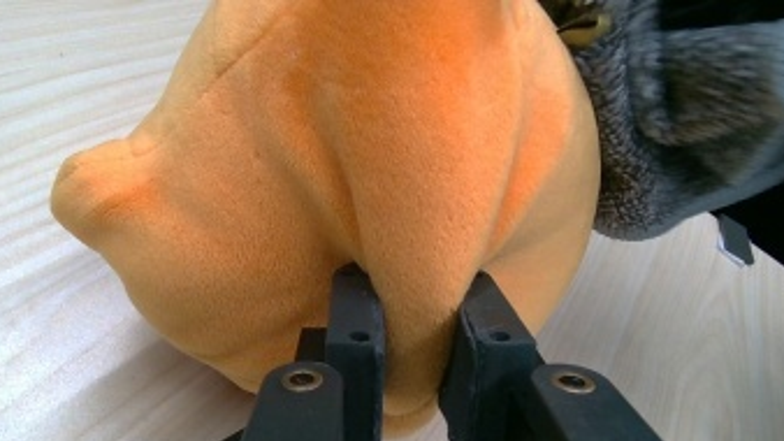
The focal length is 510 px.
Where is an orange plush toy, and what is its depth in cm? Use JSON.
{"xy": [365, 133], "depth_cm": 7.9}
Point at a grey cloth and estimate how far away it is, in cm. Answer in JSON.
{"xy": [703, 94], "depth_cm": 12.6}
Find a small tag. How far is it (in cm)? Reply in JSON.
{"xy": [734, 237], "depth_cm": 35.5}
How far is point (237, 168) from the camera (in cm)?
9.1
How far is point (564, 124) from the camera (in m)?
0.10
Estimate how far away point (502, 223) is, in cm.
8.9
